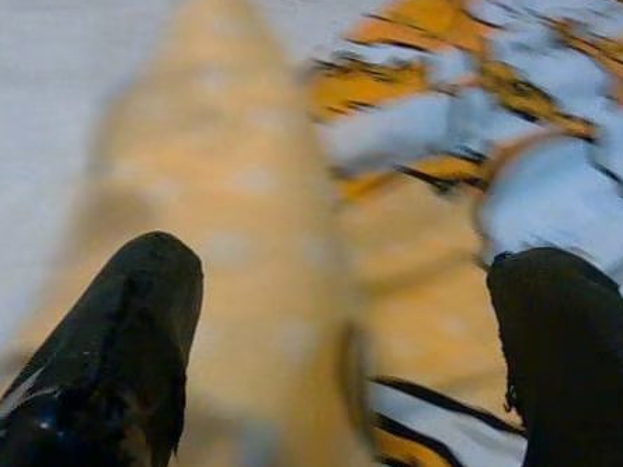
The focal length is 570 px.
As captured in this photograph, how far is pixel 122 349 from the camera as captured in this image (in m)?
0.068

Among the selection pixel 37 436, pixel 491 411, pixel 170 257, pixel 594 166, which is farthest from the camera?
pixel 594 166

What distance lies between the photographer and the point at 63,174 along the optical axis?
407 mm

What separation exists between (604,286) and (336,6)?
62.9cm

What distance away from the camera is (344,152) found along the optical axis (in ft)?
1.154

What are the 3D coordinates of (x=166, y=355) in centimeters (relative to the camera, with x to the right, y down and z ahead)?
(-2.0, 1.7, 8.0)

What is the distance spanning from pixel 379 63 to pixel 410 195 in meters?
0.218

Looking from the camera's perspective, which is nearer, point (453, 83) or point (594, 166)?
point (594, 166)

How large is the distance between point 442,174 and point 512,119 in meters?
0.116

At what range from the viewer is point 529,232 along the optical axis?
13.13 inches

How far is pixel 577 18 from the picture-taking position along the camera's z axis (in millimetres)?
599

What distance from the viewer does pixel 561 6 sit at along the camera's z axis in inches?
24.88

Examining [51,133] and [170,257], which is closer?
[170,257]

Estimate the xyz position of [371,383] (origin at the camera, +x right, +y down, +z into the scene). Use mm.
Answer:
(26, 66, 254)

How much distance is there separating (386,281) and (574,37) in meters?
0.403

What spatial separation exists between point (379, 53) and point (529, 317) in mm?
473

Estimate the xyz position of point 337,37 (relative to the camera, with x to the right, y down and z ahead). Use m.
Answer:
(0.026, -0.201, 0.575)

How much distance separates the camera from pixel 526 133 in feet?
1.285

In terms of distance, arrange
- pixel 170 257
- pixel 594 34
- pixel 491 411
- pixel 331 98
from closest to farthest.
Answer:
pixel 170 257 < pixel 491 411 < pixel 331 98 < pixel 594 34

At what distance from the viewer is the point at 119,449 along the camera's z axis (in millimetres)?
65

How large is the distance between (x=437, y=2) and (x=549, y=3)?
0.412ft

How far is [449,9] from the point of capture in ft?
2.046

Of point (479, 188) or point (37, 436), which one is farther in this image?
point (479, 188)
